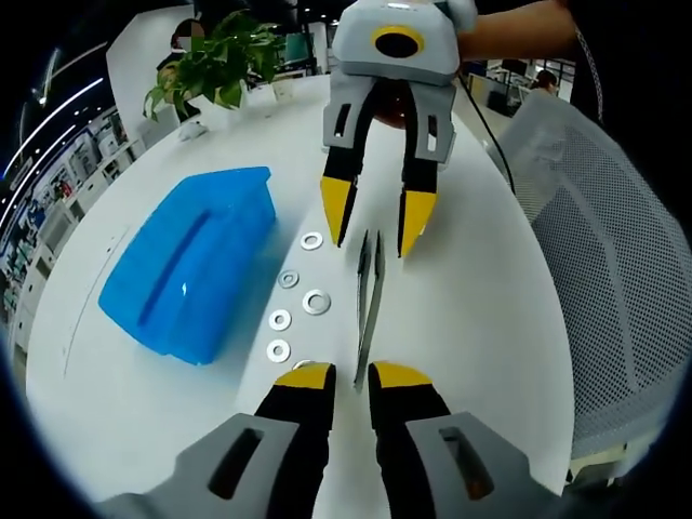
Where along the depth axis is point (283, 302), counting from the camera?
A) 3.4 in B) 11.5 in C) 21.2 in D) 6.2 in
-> D
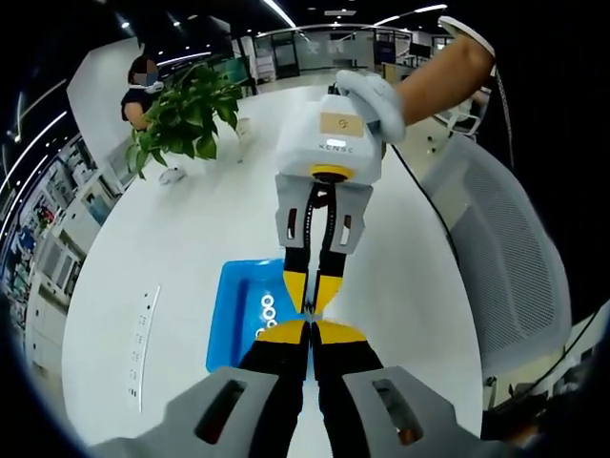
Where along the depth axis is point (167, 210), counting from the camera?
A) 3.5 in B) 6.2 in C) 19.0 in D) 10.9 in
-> C
